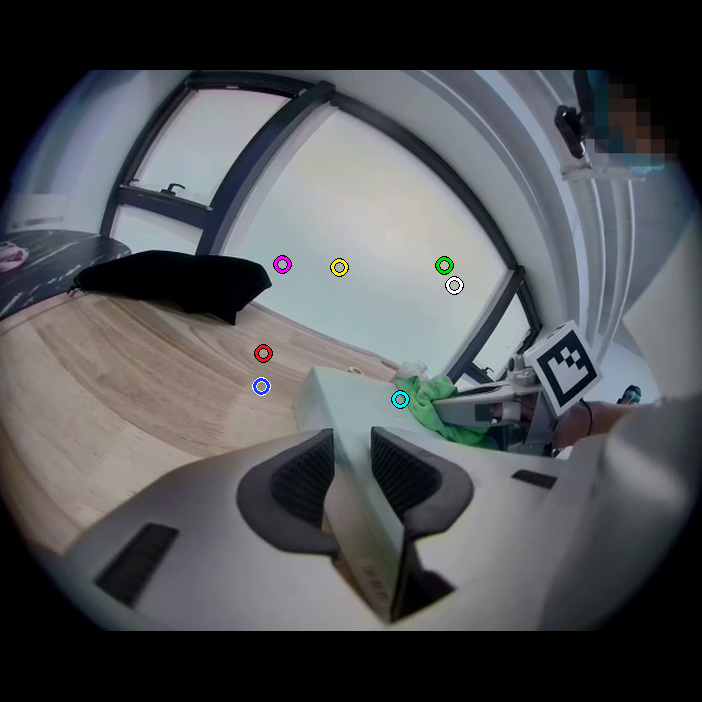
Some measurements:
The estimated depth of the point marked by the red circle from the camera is 226 mm.
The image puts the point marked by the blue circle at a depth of 174 mm.
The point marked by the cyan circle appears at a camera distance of 199 mm.
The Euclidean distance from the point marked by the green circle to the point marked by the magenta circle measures 848 mm.
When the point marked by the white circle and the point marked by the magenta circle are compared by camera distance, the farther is the point marked by the white circle.
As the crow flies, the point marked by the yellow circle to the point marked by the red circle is 641 mm.
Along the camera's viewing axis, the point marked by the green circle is 793 mm out.
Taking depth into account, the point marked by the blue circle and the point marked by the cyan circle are 168 mm apart.
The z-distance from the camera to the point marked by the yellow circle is 726 mm.
